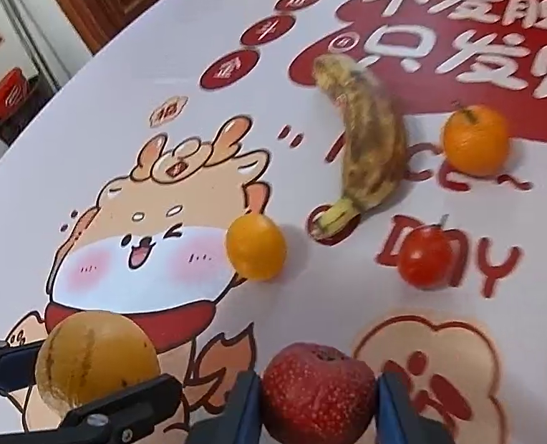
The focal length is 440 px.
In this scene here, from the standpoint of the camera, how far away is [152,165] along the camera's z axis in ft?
1.102

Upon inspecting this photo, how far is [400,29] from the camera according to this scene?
340 millimetres

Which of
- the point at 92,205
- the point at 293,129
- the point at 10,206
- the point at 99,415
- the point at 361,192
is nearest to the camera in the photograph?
the point at 99,415

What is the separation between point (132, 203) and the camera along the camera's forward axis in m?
0.317

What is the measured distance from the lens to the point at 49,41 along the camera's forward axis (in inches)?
52.64

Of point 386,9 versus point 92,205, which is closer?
point 92,205

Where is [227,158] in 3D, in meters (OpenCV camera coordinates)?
(-0.033, -0.045, 0.306)

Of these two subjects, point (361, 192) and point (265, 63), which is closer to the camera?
point (361, 192)

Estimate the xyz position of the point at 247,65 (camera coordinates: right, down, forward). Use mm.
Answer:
(-26, -142, 380)

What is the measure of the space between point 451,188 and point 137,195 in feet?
0.726

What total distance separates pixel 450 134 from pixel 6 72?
5.378 ft

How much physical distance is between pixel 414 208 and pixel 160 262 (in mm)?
157

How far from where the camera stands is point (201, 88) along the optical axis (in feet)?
1.255

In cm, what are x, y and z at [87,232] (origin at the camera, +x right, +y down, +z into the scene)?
(-14.4, 0.5, 31.9)

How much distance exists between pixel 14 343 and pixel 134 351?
0.195 meters

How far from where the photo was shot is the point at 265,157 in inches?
11.49

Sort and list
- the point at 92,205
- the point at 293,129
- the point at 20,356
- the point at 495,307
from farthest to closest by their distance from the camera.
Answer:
the point at 92,205 > the point at 293,129 > the point at 495,307 > the point at 20,356

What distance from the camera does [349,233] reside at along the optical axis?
232mm

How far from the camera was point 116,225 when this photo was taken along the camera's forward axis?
1.015 ft

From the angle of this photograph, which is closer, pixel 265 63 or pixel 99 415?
pixel 99 415

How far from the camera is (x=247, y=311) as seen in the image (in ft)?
0.740

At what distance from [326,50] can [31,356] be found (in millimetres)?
314

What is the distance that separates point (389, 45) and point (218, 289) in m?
0.237
